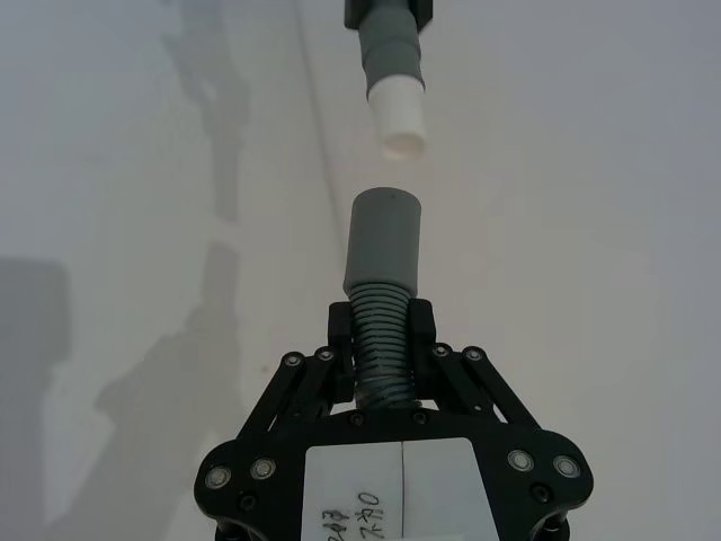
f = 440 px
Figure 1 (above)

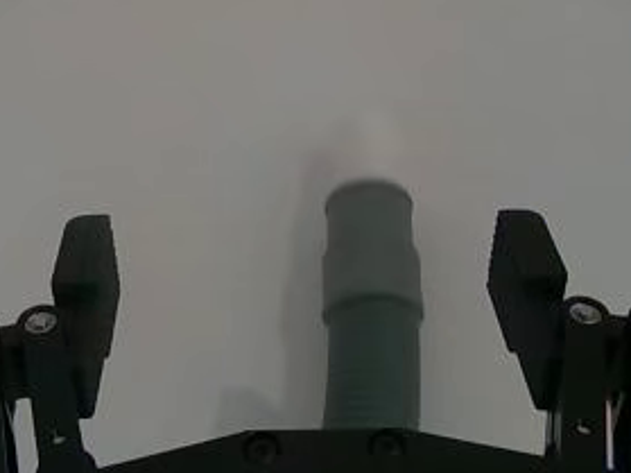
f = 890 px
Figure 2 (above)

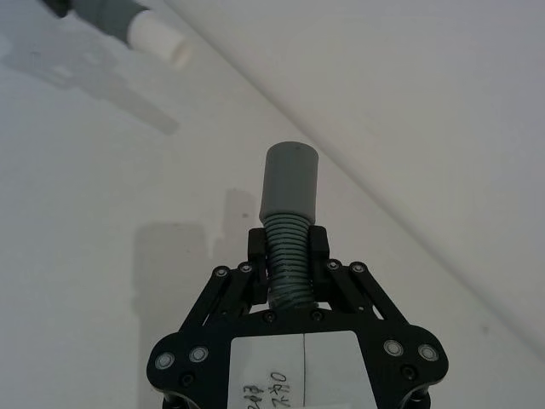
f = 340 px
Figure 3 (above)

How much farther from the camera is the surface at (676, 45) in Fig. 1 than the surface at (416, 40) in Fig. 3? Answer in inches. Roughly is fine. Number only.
4
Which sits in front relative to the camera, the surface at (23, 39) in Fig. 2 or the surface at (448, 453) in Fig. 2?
surface at (448, 453) in Fig. 2
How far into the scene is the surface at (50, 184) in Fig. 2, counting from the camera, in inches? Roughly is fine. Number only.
11
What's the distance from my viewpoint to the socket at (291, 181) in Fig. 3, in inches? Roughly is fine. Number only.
7
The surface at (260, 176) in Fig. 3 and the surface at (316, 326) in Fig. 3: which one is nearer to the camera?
surface at (316, 326) in Fig. 3
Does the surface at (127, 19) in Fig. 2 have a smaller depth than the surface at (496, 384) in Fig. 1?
no
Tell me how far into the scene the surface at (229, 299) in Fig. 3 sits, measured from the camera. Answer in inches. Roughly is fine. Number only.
5
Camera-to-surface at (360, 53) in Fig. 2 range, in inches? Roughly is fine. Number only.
12
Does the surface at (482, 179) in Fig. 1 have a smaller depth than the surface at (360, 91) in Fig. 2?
no
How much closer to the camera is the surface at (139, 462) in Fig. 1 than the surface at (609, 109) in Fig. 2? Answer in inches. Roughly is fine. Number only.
3
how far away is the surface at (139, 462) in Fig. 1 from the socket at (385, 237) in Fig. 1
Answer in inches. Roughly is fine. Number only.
6
